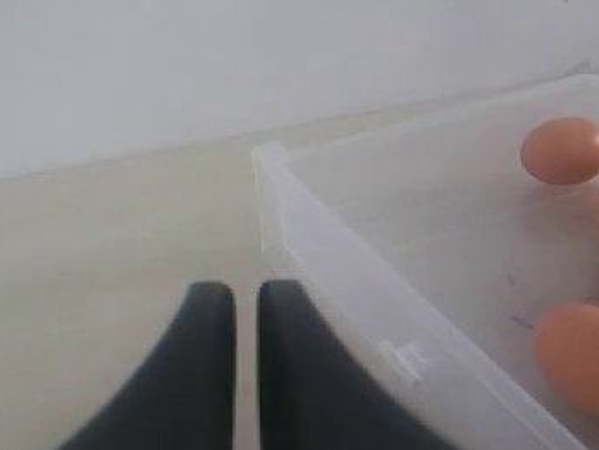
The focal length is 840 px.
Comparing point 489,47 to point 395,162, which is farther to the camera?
point 489,47

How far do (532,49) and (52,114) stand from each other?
392 millimetres

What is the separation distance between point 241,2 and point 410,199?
209 mm

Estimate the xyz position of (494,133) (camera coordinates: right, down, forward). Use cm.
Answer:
(11.8, -5.6, 51.9)

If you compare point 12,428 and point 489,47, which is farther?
point 489,47

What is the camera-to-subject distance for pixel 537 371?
0.405 m

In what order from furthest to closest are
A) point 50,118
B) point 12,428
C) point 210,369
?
point 50,118 → point 12,428 → point 210,369

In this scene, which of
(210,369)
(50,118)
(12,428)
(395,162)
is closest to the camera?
(210,369)

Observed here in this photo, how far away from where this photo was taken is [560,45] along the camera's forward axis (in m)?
0.709

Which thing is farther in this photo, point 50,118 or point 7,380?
point 50,118

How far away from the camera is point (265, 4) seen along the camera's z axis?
62.2 cm

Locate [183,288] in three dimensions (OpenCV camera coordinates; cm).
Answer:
(-6.9, 3.8, 50.6)

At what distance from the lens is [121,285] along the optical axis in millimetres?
514

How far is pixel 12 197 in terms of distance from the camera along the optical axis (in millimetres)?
629

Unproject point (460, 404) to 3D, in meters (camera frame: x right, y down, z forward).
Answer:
(0.061, 0.068, 0.340)

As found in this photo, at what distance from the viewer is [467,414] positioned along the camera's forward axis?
0.337 m

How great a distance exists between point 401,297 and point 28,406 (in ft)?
0.657

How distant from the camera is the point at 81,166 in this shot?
0.661 m

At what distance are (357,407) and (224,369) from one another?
0.015 meters

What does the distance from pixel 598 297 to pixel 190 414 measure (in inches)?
16.02

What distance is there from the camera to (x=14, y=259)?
1.814 feet

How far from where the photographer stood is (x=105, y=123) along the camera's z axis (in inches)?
25.24

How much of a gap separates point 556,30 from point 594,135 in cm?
22.9
